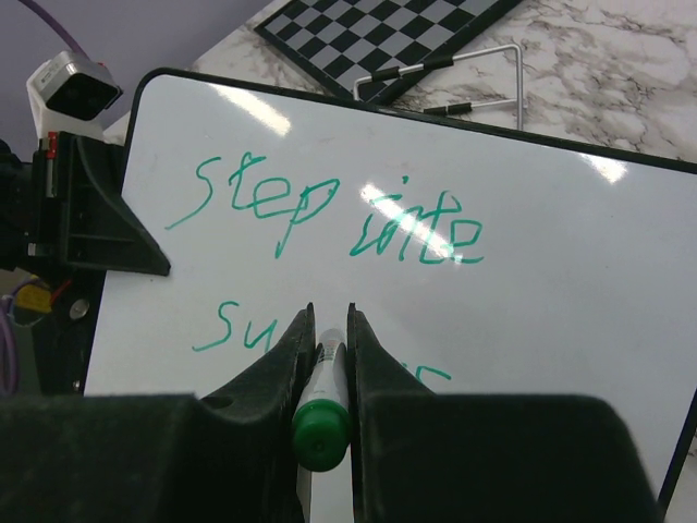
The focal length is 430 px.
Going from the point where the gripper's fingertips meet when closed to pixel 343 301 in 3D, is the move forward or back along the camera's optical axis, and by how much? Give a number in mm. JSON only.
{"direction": "forward", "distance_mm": 139}

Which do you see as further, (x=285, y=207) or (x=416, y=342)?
(x=285, y=207)

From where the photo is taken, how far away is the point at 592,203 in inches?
9.75

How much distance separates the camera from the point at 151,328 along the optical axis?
0.332 metres

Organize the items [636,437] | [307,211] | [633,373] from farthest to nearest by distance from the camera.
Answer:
[307,211] → [633,373] → [636,437]

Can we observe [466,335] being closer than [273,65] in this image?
Yes

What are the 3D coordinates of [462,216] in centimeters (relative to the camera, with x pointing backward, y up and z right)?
(-26.6, 3.0, 6.9)

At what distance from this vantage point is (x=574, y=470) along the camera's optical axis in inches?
1.20

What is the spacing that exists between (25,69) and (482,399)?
85.8cm

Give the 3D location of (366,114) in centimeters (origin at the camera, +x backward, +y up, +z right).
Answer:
(-28.4, 9.9, 1.0)

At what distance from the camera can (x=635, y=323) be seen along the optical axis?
0.788ft

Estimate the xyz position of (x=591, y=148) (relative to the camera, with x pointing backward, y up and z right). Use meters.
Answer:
(-0.248, 0.067, 0.141)

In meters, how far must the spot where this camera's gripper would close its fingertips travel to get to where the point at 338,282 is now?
0.140

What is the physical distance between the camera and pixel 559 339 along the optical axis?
0.825ft

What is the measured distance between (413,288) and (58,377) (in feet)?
1.517

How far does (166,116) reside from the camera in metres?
0.322

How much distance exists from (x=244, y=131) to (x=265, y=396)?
26.3cm

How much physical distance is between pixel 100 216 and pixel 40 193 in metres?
0.043

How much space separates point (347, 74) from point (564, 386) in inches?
18.06

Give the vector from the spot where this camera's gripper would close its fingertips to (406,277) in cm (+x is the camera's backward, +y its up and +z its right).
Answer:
(-12.7, 1.1, 4.2)

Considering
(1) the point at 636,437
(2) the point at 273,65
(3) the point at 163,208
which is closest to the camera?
(1) the point at 636,437

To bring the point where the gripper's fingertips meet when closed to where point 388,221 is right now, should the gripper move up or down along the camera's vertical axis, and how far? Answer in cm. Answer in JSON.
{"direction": "up", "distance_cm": 4.7}

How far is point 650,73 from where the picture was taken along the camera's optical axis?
0.434 meters

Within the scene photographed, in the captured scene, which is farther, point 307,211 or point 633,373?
point 307,211

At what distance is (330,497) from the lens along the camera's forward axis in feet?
0.934

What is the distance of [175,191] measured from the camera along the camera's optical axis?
32.2cm

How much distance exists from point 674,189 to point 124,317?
38.5 cm
